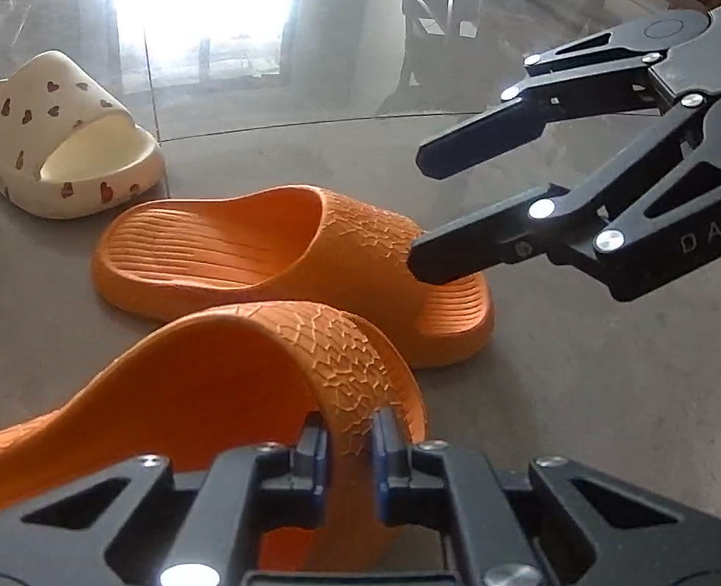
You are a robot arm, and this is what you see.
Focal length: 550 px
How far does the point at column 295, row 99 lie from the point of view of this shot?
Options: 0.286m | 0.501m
0.501m
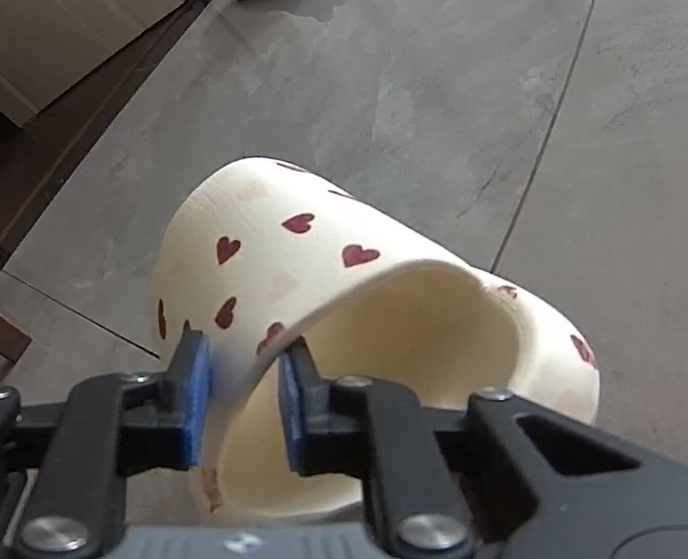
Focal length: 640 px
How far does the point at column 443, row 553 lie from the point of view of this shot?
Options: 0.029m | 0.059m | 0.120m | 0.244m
0.059m
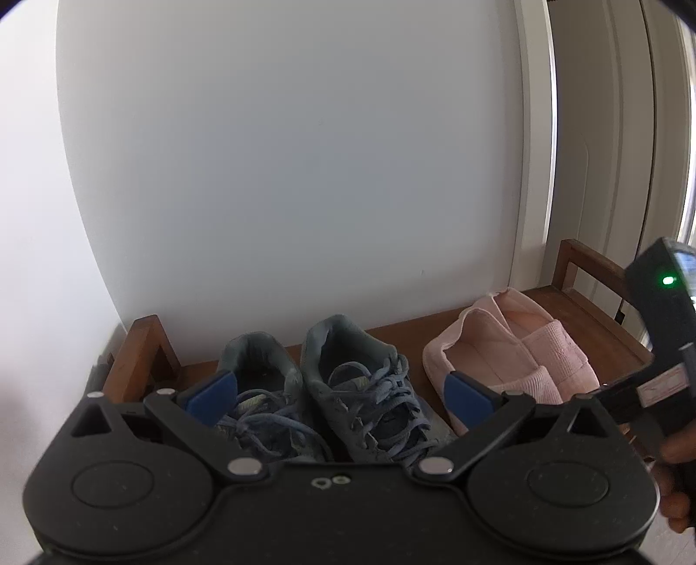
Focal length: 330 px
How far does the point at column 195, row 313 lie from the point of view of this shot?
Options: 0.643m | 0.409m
0.409m
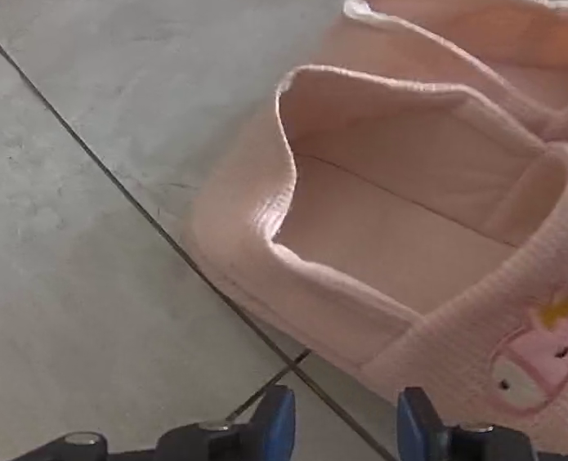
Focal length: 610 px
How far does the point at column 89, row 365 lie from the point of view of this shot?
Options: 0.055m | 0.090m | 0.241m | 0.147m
0.241m
